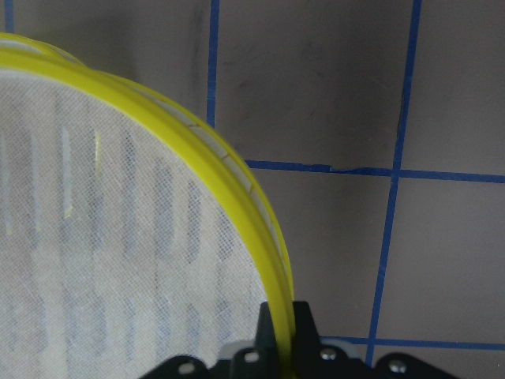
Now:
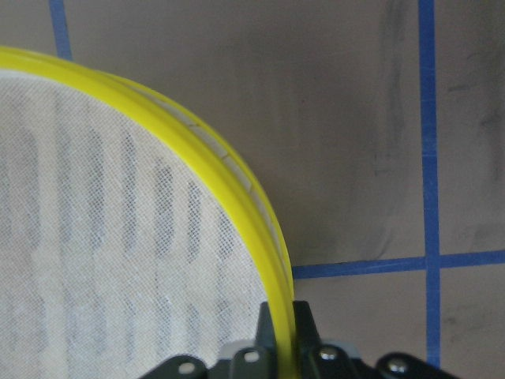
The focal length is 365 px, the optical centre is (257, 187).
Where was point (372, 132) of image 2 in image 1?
[180, 81]
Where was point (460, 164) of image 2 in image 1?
[227, 107]
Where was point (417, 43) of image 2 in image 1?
[207, 35]
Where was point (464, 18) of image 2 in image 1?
[233, 26]
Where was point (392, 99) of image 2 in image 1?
[192, 64]
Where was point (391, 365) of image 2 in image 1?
on the gripper
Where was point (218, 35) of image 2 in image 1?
[99, 12]
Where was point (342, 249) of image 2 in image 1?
hidden
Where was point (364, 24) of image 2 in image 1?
[180, 19]
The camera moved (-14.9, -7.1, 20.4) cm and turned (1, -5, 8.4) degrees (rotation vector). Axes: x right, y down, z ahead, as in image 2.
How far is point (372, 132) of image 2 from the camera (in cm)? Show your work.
Match in image 1: (180, 81)
Lens distortion: small
Corrected for the turn = (180, 81) rotated by (-1, 5, -8.4) degrees = (199, 99)
Disparity in x = 199 - 372 = -173 px
Pixels from centre = 199 - 257 = -58 px
Depth = (focal length · move right - pixels from centre · move ahead) / disparity = (365 · (-14.9) - (-58) · 20.4) / (-173) = (-5438.5 - (-1183.2)) / (-173) = -4255.3 / (-173) = 24.6 cm
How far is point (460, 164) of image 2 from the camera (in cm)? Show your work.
Match in image 1: (227, 107)
Lens distortion: small
Corrected for the turn = (227, 107) rotated by (-1, 5, -8.4) degrees = (248, 117)
Disparity in x = 248 - 460 = -212 px
Pixels from centre = 248 - 257 = -9 px
Depth = (focal length · move right - pixels from centre · move ahead) / disparity = (365 · (-14.9) - (-9) · 20.4) / (-212) = (-5438.5 - (-183.6)) / (-212) = -5254.9 / (-212) = 24.8 cm
